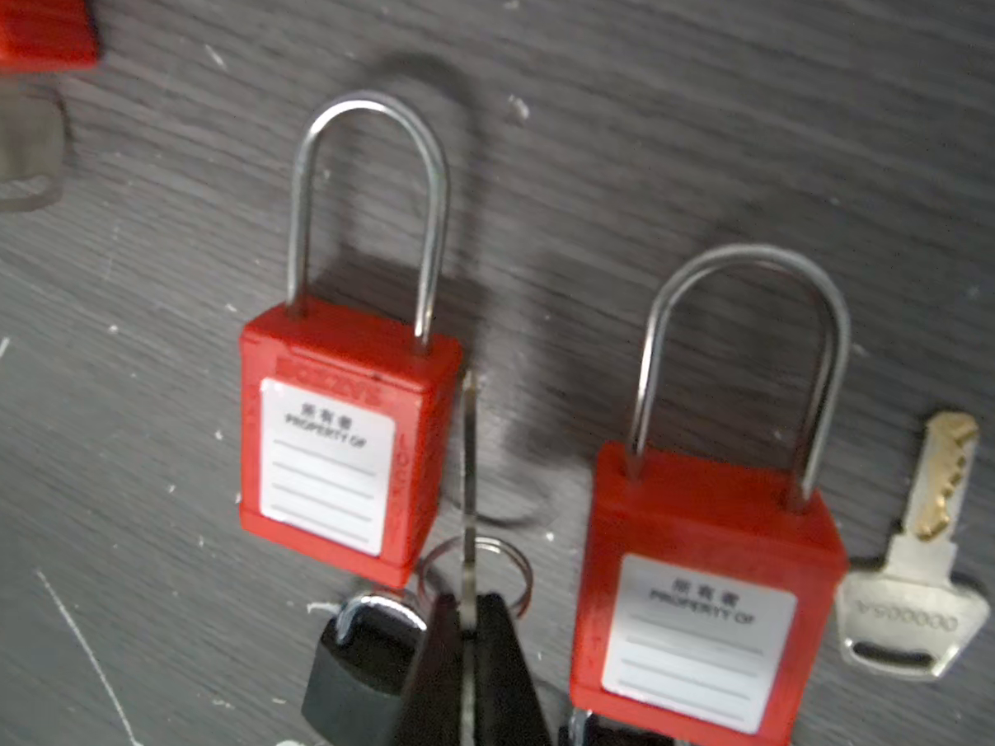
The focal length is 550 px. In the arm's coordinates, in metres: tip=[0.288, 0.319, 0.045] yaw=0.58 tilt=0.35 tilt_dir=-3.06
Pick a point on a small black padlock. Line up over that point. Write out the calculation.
Small black padlock: pixel (371, 636)
Where the gripper would land: (508, 504)
Offset right in the picture: about -0.035 m
Offset up in the picture: about -0.042 m
Picture right, in the arm's axes = (cos(yaw), sin(yaw)) = (cos(0.58), sin(0.58)) = (0.836, 0.548)
Picture up, in the arm's axes = (-sin(yaw), cos(yaw)) = (-0.548, 0.836)
Move = offset right * picture right + offset up * picture up = -0.035 * (0.836, 0.548) + (-0.042) * (-0.548, 0.836) = (-0.006, -0.054) m
New position = tip + move = (0.288, 0.319) + (-0.006, -0.054) = (0.282, 0.265) m
Distance to move = sqrt((-0.006)^2 + (-0.054)^2) = 0.054 m
Lined up before the move (within 0.02 m)? 0.054 >= 0.02, so no
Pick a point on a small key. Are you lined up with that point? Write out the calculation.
Small key: pixel (910, 619)
Where the gripper would land: (508, 504)
Offset right in the picture: about 0.077 m
Offset up in the picture: about -0.008 m
Picture right, in the arm's axes = (cos(yaw), sin(yaw)) = (cos(0.58), sin(0.58)) = (0.836, 0.548)
Picture up, in the arm's axes = (-sin(yaw), cos(yaw)) = (-0.548, 0.836)
Move = offset right * picture right + offset up * picture up = 0.077 * (0.836, 0.548) + (-0.008) * (-0.548, 0.836) = (0.069, 0.036) m
New position = tip + move = (0.288, 0.319) + (0.069, 0.036) = (0.357, 0.355) m
Distance to move = sqrt(0.069^2 + 0.036^2) = 0.078 m
Lined up (within 0.02 m)? 0.078 >= 0.02, so no
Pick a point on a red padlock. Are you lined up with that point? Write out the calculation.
Red padlock: pixel (349, 378)
Where the gripper would land: (508, 504)
Offset right in the picture: about -0.024 m
Offset up in the picture: about 0.035 m
Picture right, in the arm's axes = (cos(yaw), sin(yaw)) = (cos(0.58), sin(0.58)) = (0.836, 0.548)
Picture up, in the arm's axes = (-sin(yaw), cos(yaw)) = (-0.548, 0.836)
Move = offset right * picture right + offset up * picture up = -0.024 * (0.836, 0.548) + 0.035 * (-0.548, 0.836) = (-0.039, 0.016) m
New position = tip + move = (0.288, 0.319) + (-0.039, 0.016) = (0.249, 0.335) m
Distance to move = sqrt((-0.039)^2 + 0.016^2) = 0.042 m
Lined up (within 0.02 m)? 0.042 >= 0.02, so no
